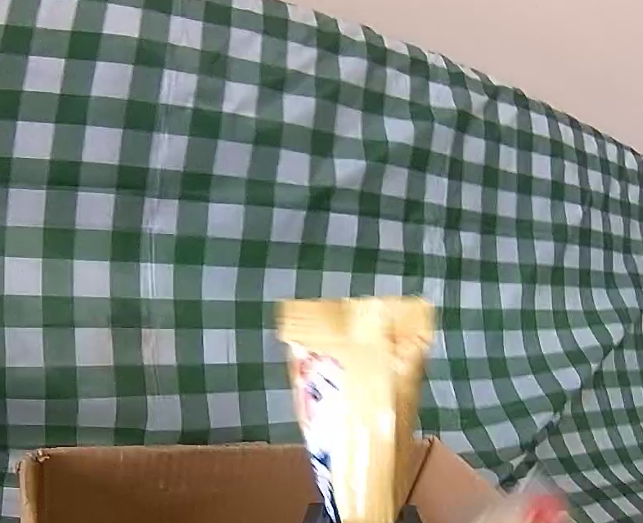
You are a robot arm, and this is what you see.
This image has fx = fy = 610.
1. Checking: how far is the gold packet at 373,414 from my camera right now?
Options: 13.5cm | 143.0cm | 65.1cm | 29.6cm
13.5cm
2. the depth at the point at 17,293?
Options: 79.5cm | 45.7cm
45.7cm
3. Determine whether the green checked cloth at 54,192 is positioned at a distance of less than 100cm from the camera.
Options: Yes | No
Yes
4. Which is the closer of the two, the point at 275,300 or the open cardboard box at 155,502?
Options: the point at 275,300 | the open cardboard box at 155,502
the open cardboard box at 155,502
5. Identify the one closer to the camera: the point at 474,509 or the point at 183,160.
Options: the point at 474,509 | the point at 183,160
the point at 474,509
